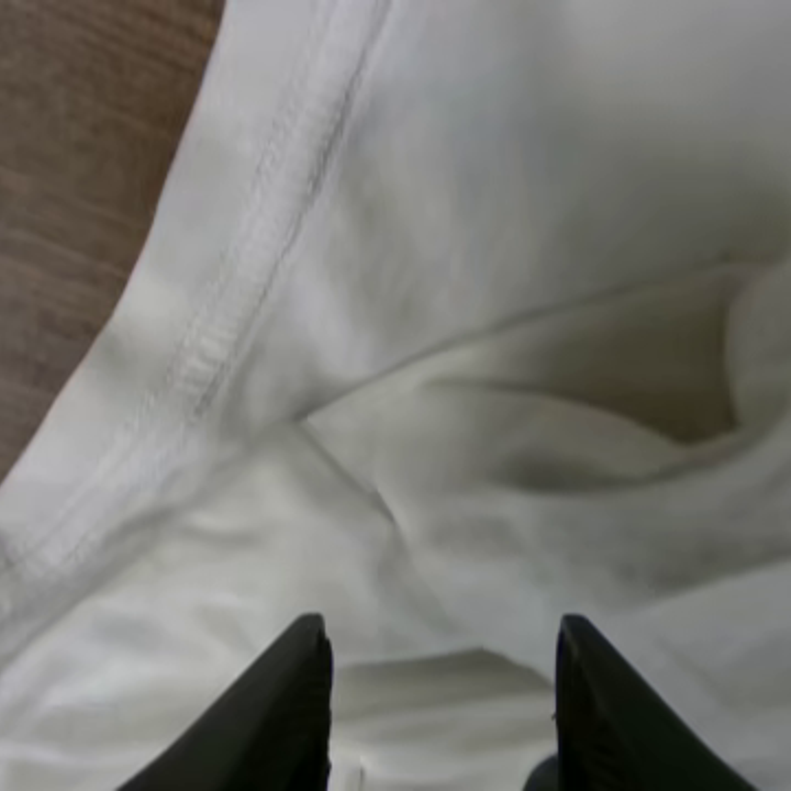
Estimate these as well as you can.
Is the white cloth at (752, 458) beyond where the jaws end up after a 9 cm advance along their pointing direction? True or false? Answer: false
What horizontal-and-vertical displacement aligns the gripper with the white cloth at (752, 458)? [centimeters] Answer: right: 5.9 and up: 0.1
